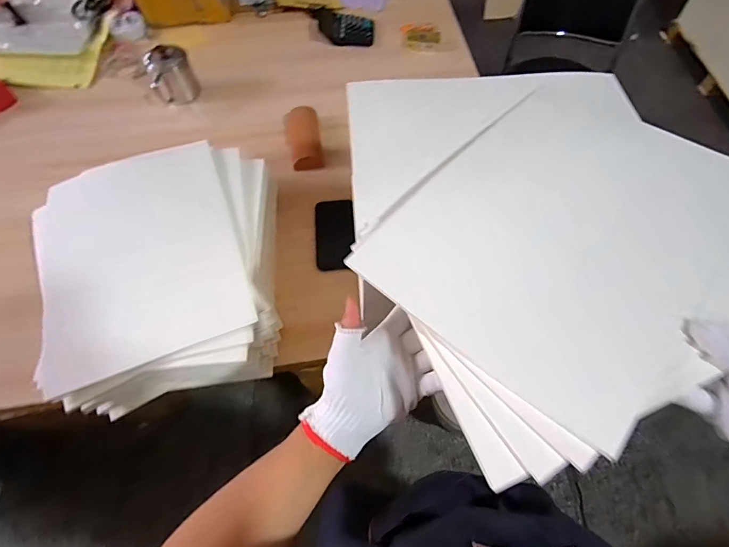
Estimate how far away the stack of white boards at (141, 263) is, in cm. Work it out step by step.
Endpoints: (141, 154), (141, 407)
Real span ≈ 40.5 cm
Span in the image = 407 - 154 = 253 px
Focal length ≈ 410 px
Distance from the camera = focal length × real span / span in the image = 410 × 40.5 / 253 = 65.6 cm
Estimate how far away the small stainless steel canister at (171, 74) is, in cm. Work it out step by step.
Endpoints: (159, 44), (184, 105)
Real span ≈ 15.0 cm
Span in the image = √((184 - 159)² + (105 - 44)²) = 66 px
Distance from the camera = focal length × real span / span in the image = 410 × 15.0 / 66 = 93.2 cm
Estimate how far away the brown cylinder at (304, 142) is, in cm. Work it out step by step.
Endpoints: (299, 106), (309, 170)
Real span ≈ 14.3 cm
Span in the image = √((309 - 299)² + (170 - 106)²) = 65 px
Distance from the camera = focal length × real span / span in the image = 410 × 14.3 / 65 = 90.2 cm
